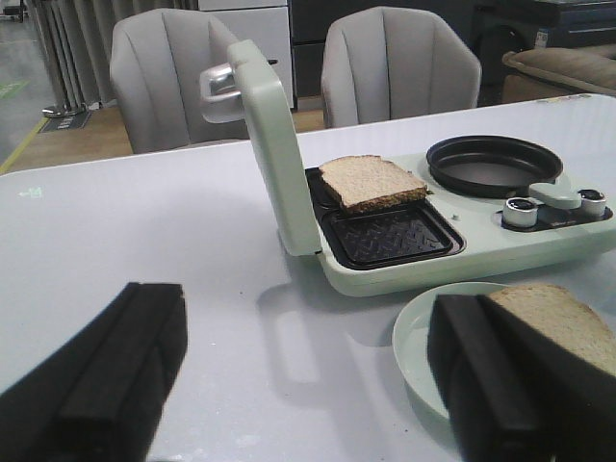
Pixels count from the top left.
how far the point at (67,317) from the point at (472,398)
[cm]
~51.4 cm

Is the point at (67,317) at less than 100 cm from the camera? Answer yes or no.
yes

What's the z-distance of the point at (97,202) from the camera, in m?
The camera is 0.735 m from the point at (97,202).

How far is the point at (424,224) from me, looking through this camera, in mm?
It's 524 mm away.

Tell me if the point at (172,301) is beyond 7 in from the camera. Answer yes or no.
no

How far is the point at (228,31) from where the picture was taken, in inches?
Its depth is about 66.2 in.

